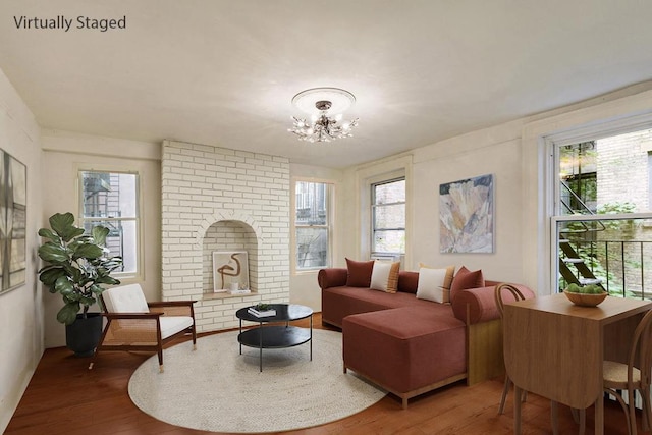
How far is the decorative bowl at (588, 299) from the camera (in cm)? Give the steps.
Endpoints: (564, 294), (607, 296)
Real size ~ 26.1 cm
Size in the image = sqrt((607 - 564)**2 + (296 - 294)**2) = 43 px
Focal length ~ 360 px
Distance = focal length * real size / size in the image = 360 * 26.1 / 43 = 218.5 cm
